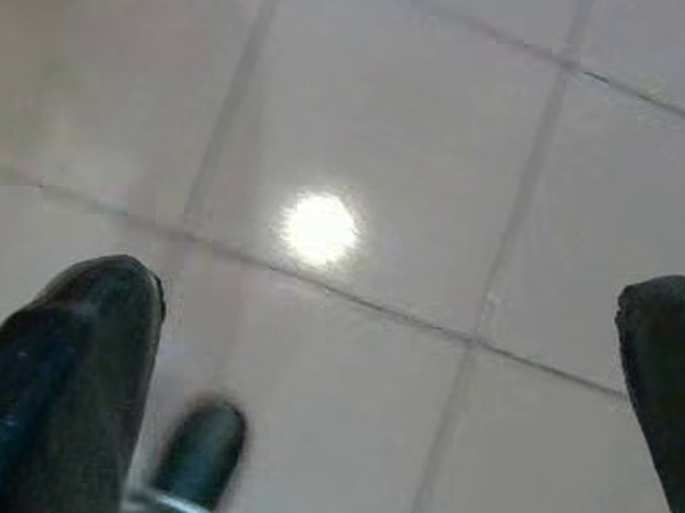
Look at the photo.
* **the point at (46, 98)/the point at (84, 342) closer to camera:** the point at (84, 342)
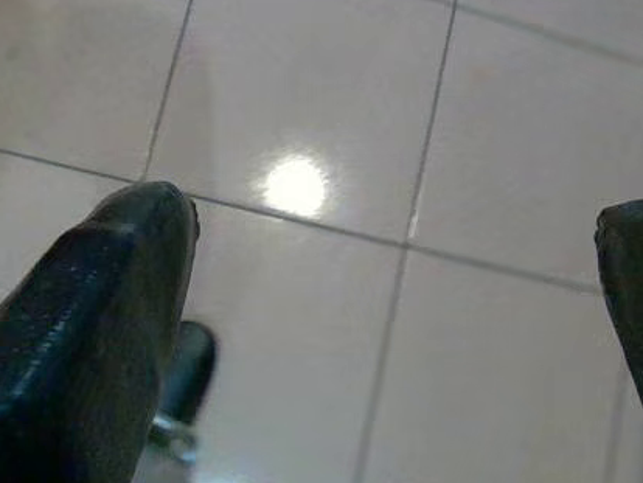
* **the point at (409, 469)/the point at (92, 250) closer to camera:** the point at (92, 250)
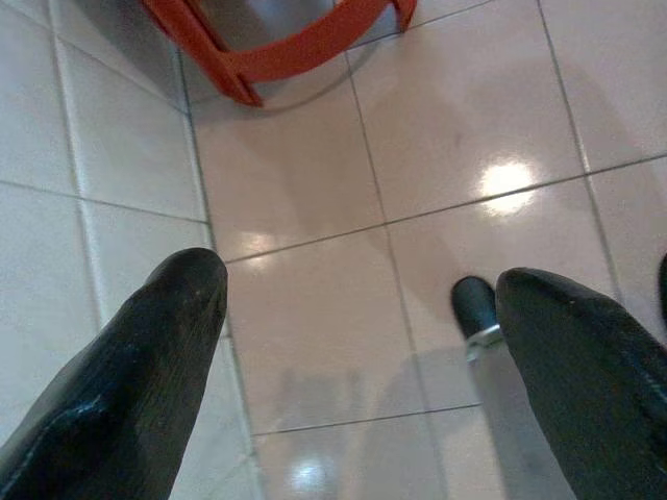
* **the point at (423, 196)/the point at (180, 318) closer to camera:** the point at (180, 318)
